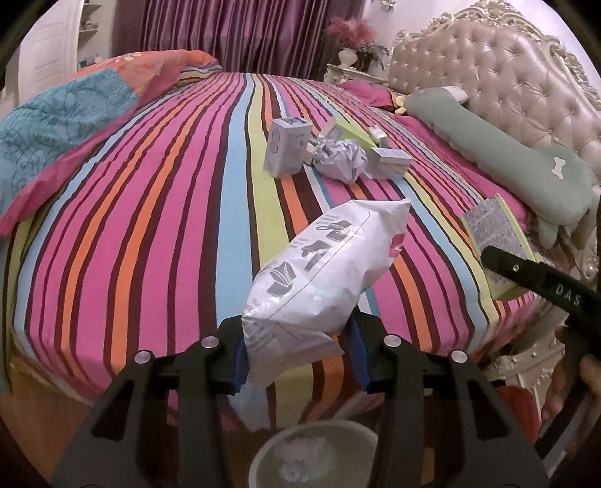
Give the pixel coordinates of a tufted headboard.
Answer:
[506,83]

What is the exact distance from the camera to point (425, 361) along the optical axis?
65 mm

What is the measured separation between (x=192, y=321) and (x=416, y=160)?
562mm

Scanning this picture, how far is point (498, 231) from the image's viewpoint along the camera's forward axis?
0.434ft

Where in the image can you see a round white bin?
(313, 460)

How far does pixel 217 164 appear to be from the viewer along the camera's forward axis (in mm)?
295

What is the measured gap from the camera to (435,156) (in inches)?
23.22

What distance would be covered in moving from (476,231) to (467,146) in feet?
1.83

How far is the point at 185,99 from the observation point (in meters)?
0.52

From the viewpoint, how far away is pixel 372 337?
7.8 cm

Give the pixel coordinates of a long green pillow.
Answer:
[499,149]

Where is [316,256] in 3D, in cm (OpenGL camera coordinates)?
(0.6, -0.4, -8.8)

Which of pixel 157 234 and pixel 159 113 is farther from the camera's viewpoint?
pixel 159 113

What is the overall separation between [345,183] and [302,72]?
2.56 metres

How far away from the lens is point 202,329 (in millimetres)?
155

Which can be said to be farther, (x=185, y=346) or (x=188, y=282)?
(x=188, y=282)

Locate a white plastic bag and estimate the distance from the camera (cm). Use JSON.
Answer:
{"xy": [327, 278], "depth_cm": 8.4}

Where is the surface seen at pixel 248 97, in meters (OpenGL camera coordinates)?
(-0.160, 0.455, -0.597)

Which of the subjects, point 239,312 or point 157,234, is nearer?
point 239,312

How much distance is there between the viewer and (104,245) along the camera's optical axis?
0.17m

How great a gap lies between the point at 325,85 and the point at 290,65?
136.1cm
